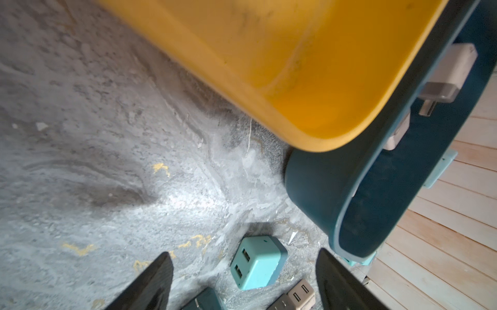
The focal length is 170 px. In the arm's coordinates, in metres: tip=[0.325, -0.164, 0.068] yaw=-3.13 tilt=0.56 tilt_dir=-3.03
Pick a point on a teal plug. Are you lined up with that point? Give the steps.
Teal plug: pixel (258, 265)
Going straight down, the gripper lands at: (208, 203)
Error right in the picture ≈ 0.032 m
Error up in the picture ≈ -0.063 m
Picture right, in the arm's axes = (cos(yaw), sin(yaw)) = (cos(-3.13), sin(-3.13)) = (-1.000, -0.012)
Picture up, in the arm's axes = (-sin(yaw), cos(yaw)) = (0.012, -1.000)
Move = error right × picture right + error up × picture up = 0.032 × (-1.000, -0.012) + (-0.063) × (0.012, -1.000) = (-0.033, 0.063) m
Goal = tip + move = (0.325, -0.164) + (-0.033, 0.063) = (0.292, -0.101) m
Length of the move = √((-0.033)² + 0.063²) = 0.071 m
Lined up (within 0.02 m)? 0.071 ≥ 0.02, so no
